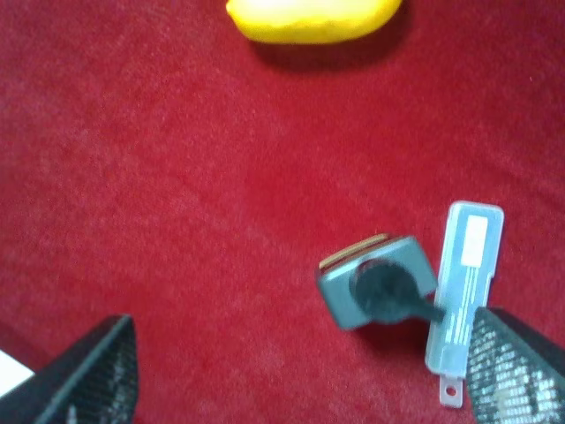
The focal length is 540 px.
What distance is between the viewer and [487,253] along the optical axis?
0.39 metres

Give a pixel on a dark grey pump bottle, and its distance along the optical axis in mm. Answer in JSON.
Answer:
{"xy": [374, 283], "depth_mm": 268}

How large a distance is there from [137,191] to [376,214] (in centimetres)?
18.2

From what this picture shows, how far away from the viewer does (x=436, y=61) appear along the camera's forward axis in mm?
401

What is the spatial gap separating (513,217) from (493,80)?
102 mm

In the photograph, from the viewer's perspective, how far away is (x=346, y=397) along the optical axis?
40.5 centimetres

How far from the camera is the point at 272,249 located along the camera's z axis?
40.6cm

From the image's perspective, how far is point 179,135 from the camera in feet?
1.34

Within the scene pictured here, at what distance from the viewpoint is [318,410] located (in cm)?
40.6

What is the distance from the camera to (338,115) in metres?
0.40

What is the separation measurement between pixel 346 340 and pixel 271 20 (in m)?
0.23

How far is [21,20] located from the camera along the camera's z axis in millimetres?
410

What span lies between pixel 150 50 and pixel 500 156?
27.2cm

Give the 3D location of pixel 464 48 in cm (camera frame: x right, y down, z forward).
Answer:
(13.3, -12.1, 40.0)

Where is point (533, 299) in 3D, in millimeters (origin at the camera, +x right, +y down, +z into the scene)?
(183, 64, 399)
